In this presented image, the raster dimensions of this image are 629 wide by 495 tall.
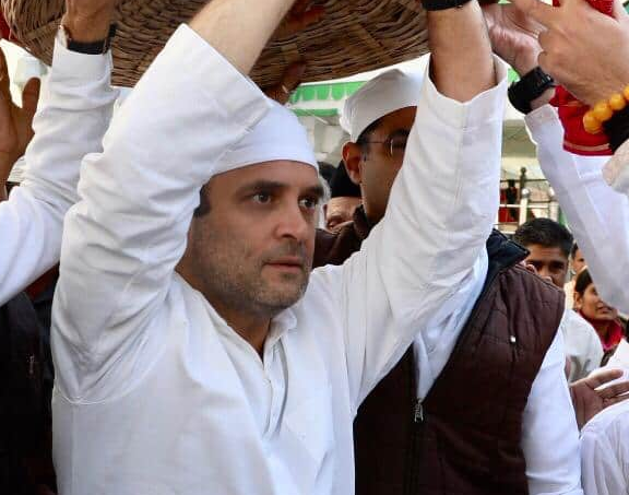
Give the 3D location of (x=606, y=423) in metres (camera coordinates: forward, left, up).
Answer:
(3.60, -0.78, -0.47)

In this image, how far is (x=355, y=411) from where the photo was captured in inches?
105

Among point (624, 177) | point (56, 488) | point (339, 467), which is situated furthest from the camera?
point (56, 488)

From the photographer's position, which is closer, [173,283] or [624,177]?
[624,177]

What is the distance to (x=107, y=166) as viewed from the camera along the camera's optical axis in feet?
7.32

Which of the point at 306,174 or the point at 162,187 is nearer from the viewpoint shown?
the point at 162,187

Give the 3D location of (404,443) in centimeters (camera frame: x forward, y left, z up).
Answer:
(297, -20, -43)

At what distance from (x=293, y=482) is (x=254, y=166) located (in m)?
0.66

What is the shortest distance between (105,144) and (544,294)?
1.34m

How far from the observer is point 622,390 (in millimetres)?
3858

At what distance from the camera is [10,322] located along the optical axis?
2.96 m

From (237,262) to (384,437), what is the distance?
24.2 inches

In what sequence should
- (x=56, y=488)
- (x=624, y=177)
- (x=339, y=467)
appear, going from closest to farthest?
(x=624, y=177) < (x=339, y=467) < (x=56, y=488)

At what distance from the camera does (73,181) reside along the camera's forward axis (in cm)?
266

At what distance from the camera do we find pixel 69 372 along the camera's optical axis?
239cm

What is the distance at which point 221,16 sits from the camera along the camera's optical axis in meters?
2.29

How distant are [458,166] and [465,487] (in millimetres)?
817

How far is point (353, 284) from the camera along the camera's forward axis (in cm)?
273

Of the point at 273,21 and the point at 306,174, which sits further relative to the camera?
the point at 306,174

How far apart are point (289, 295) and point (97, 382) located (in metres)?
0.40

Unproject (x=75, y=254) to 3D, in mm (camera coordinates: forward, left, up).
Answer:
(2283, 401, -10)

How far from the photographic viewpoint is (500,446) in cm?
306

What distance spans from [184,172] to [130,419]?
448mm
